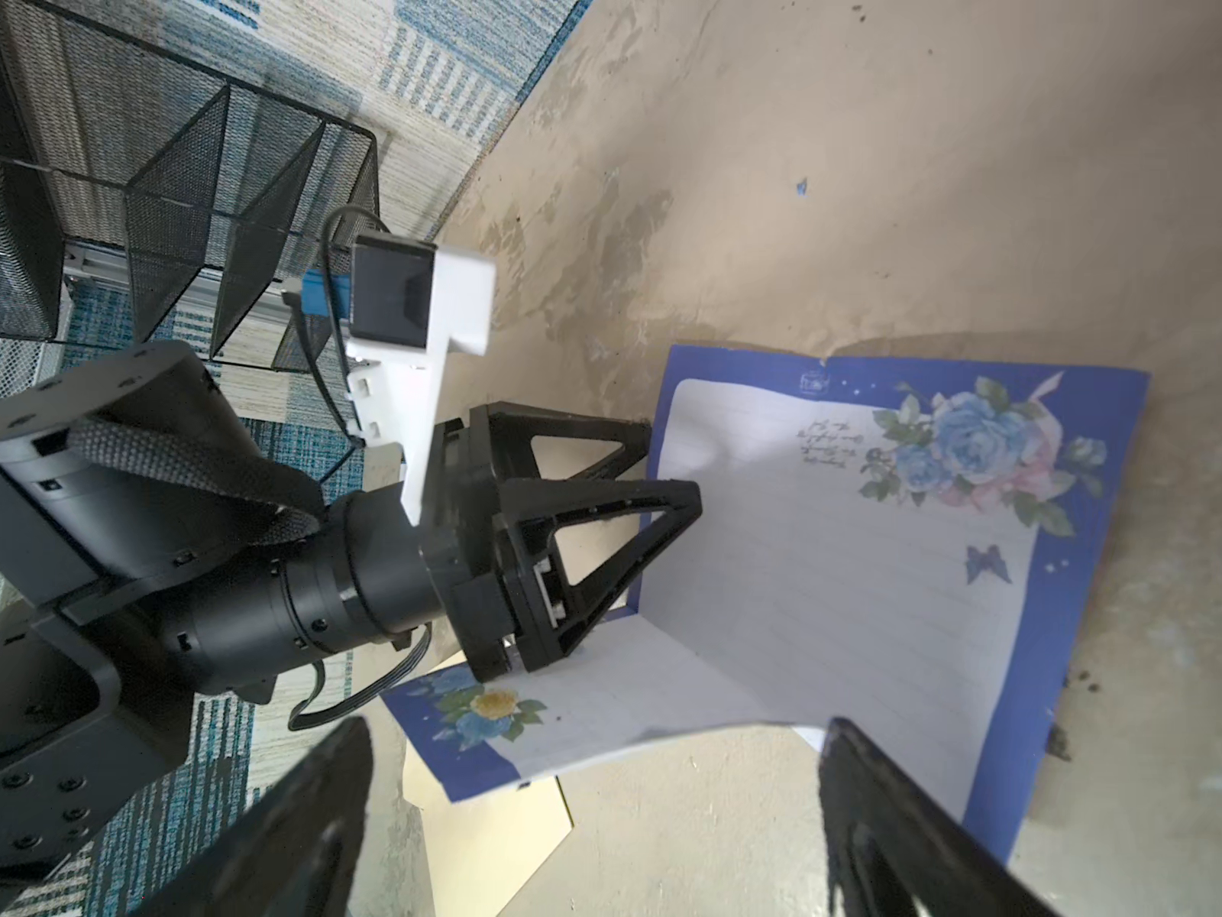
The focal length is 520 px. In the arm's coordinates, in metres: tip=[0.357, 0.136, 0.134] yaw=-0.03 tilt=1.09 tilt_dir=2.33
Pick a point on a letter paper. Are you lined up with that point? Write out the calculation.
Letter paper: at (848, 571)
Spot straight below the gripper: (901, 676)
Offset right in the picture ≈ -0.014 m
Offset up in the picture ≈ 0.031 m
Picture right, in the arm's axes = (cos(yaw), sin(yaw)) = (cos(-0.03), sin(-0.03)) = (1.000, -0.030)
Picture up, in the arm's axes = (-sin(yaw), cos(yaw)) = (0.030, 1.000)
Move = offset right × picture right + offset up × picture up = -0.014 × (1.000, -0.030) + 0.031 × (0.030, 1.000) = (-0.013, 0.031) m
Goal = tip + move = (0.357, 0.136) + (-0.013, 0.031) = (0.344, 0.167) m
Length of the move = √((-0.013)² + 0.031²) = 0.034 m
Lined up (within 0.02 m)? 0.034 ≥ 0.02, so no
